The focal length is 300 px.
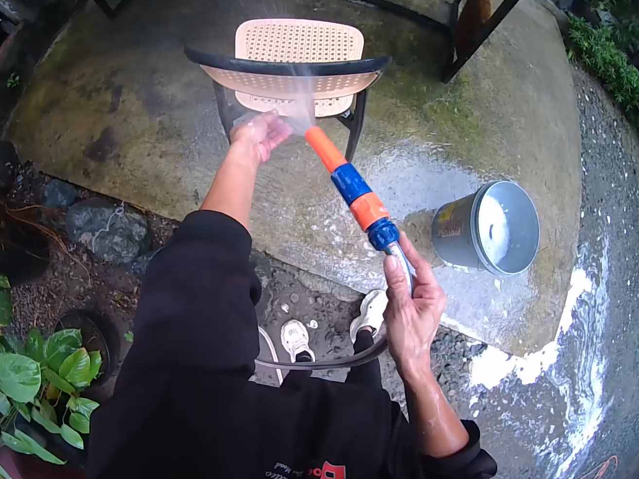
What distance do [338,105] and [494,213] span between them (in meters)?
0.742

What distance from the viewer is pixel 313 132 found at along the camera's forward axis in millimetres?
343

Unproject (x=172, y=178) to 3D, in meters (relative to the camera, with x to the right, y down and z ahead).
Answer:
(-0.612, -0.270, 1.135)

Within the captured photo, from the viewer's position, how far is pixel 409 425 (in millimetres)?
274

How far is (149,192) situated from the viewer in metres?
1.128

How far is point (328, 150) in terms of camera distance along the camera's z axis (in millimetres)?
335

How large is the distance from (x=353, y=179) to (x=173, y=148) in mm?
1100

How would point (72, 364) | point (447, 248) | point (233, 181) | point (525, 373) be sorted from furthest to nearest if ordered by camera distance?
1. point (525, 373)
2. point (447, 248)
3. point (72, 364)
4. point (233, 181)

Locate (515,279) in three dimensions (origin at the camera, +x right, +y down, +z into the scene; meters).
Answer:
(0.987, 0.170, 1.244)

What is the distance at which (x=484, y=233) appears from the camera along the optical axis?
1041mm

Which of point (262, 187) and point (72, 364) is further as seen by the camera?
point (262, 187)

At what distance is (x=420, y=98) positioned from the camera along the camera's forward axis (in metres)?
1.243

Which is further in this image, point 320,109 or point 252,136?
point 320,109

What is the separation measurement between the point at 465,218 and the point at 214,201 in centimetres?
87.4

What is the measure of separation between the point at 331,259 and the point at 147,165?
897 mm

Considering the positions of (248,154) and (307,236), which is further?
(307,236)

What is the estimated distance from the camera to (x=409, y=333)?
10.46 inches

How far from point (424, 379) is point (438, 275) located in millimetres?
1031

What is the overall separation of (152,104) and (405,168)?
3.901 feet

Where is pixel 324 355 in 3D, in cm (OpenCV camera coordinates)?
(3.1, 49.4, 120.9)

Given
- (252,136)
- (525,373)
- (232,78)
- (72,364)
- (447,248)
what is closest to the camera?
(252,136)

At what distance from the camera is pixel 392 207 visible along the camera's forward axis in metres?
1.207

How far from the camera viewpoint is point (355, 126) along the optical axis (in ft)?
2.474
